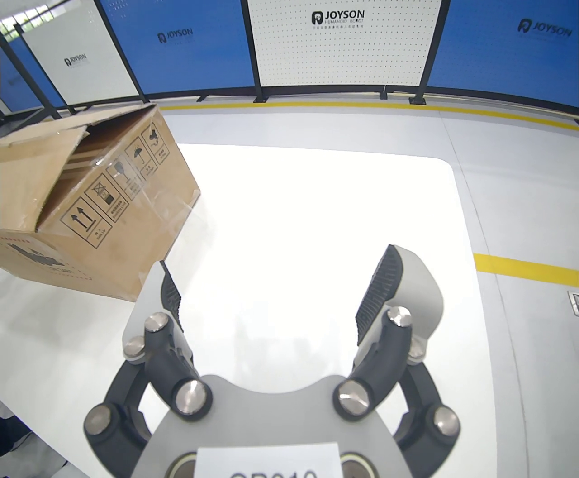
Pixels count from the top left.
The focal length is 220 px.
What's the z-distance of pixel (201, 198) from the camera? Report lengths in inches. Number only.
16.4
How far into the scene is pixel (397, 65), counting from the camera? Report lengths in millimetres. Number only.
1708
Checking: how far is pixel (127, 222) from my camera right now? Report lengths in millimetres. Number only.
249
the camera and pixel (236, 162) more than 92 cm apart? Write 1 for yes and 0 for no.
0
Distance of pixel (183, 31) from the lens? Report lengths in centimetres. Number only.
192.3
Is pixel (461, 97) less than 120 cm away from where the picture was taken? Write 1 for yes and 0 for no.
0
